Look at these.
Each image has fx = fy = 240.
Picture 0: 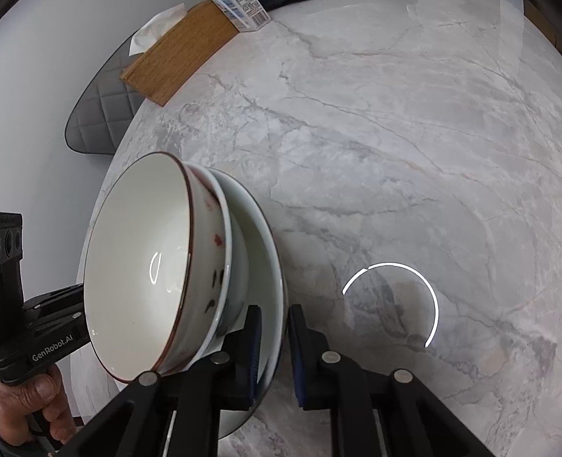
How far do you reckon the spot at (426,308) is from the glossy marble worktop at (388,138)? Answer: about 10.9 cm
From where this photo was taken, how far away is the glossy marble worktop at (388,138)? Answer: about 14.2 cm
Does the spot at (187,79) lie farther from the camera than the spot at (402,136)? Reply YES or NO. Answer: YES
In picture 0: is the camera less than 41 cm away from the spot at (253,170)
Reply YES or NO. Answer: YES
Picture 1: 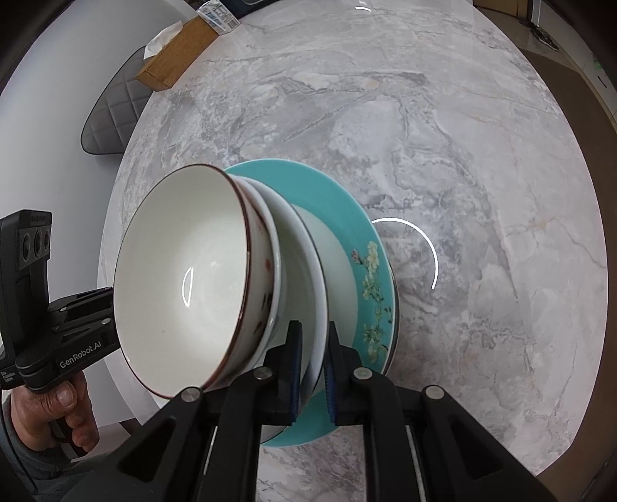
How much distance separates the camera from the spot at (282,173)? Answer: about 14.1 cm
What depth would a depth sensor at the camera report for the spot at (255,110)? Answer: about 22.4 cm
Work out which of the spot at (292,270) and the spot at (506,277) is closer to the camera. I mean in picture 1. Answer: the spot at (292,270)
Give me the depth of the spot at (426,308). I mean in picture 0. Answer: about 10.4 cm
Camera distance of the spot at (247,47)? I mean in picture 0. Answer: about 27.0 cm
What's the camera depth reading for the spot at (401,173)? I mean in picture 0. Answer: about 13.2 cm
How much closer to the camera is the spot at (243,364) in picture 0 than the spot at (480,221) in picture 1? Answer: 6.2 cm
